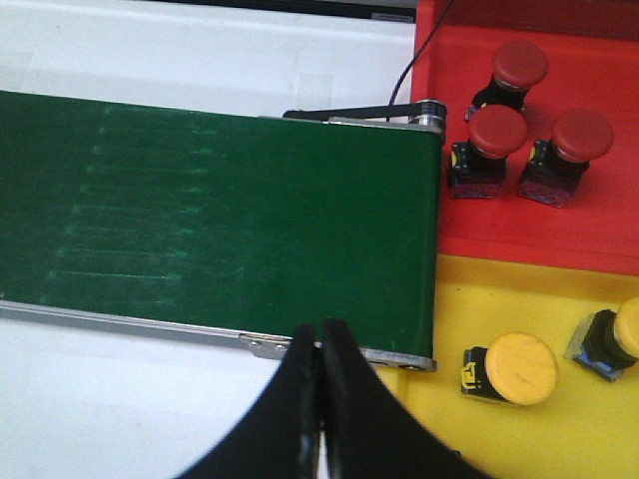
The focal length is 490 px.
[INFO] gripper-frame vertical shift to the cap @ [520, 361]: Down by 0.089 m
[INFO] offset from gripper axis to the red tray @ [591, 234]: Right by 0.202 m, then down by 0.064 m
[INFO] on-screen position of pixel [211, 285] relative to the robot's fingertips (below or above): Above
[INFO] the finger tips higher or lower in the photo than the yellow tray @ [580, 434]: Higher
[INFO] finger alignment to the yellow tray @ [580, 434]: Right by 0.166 m, then down by 0.165 m
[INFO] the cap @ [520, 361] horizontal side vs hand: Right
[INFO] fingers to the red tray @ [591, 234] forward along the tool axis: 0.250 m
